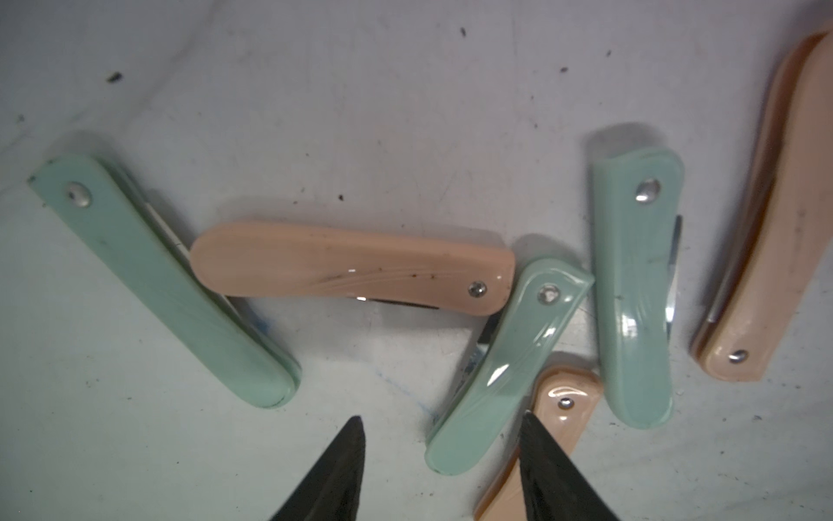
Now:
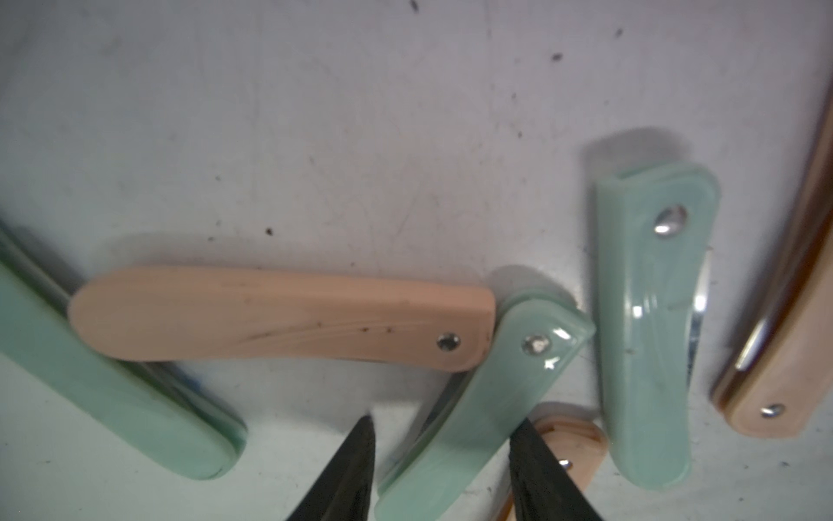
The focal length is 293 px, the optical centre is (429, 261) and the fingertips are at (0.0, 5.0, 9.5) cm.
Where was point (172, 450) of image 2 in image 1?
[245, 379]
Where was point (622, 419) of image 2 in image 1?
[615, 360]
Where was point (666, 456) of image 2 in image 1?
[652, 396]
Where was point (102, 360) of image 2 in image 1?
[203, 298]
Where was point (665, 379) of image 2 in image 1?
[648, 323]
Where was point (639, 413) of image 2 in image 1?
[628, 354]
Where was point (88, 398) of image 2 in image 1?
[186, 330]
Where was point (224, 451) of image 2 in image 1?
[286, 382]
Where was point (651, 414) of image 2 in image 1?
[638, 356]
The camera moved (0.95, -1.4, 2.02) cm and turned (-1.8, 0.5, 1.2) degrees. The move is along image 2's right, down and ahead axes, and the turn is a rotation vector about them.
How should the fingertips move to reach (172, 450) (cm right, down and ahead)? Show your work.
Match in image 1: (245, 379)
Lens distortion: small
Without the rotation = (245, 379) rotated by (1.8, -0.5, -1.2) degrees = (246, 373)
Disparity in y = 373 - 450 = -77 px
Pixels from centre = 373 - 261 = 112 px
Depth = (focal length * move down - pixels from centre * move ahead) / disparity = (293 * (-1.4) - 112 * 2.02) / (-77) = (-410.2 - 226.24) / (-77) = -636.44 / (-77) = 8.3 cm
Right of the camera: about -7.3 cm
Down from the camera: about 5.0 cm
Offset = (right, down, depth) - fingertips = (-7.3, 5.0, 8.3) - (0.0, 5.0, 9.5) = (-7.3, 0.0, -1.2) cm
Is that point where the fingertips would close? no
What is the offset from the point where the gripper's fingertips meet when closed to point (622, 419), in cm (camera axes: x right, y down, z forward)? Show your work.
Match in image 1: (615, 360)
Lens distortion: small
Without the rotation = (615, 360) rotated by (1.8, -0.5, -1.2) degrees = (612, 346)
Disparity in y = 346 - 419 = -73 px
Pixels from centre = 346 - 261 = 85 px
Depth = (focal length * move down - pixels from centre * move ahead) / disparity = (293 * (-1.4) - 85 * 2.02) / (-73) = (-410.2 - 171.7) / (-73) = -581.9 / (-73) = 8.0 cm
Right of the camera: about 5.2 cm
Down from the camera: about 4.0 cm
Offset = (right, down, depth) - fingertips = (5.2, 4.0, 8.0) - (0.0, 5.0, 9.5) = (5.2, -1.0, -1.5) cm
Is that point where the fingertips would close? no
